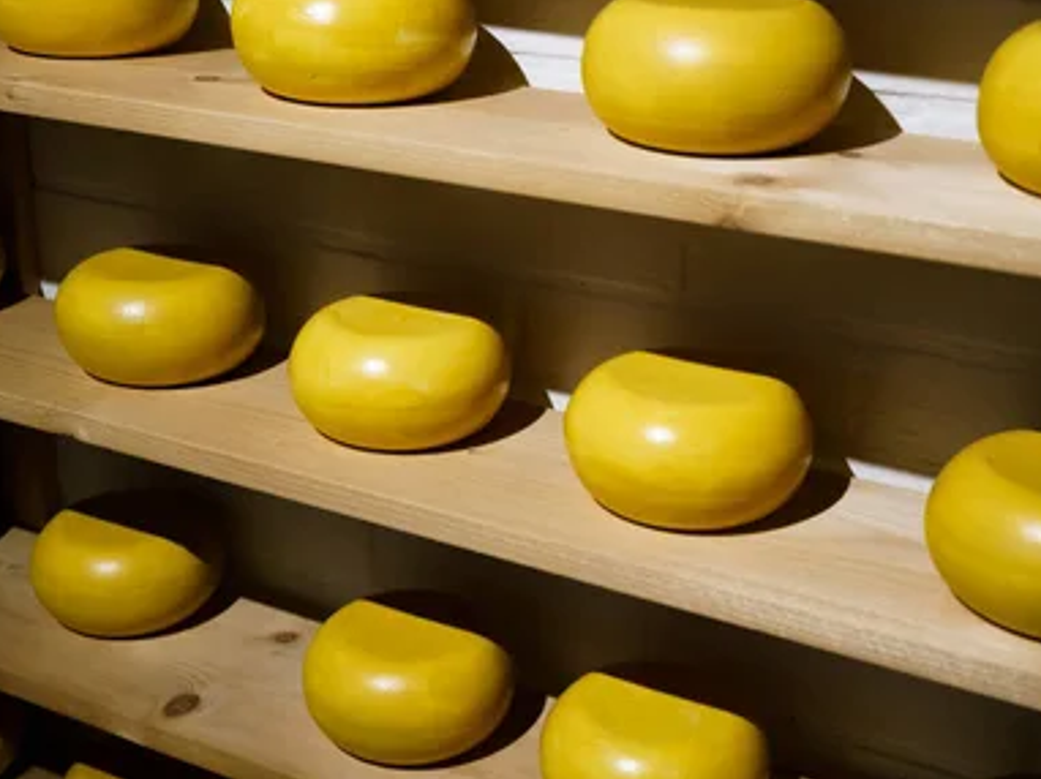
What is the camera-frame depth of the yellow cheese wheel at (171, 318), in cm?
135.6
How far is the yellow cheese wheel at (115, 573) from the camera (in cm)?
150.0
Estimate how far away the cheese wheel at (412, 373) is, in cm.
124.1
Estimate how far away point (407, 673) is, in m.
1.33
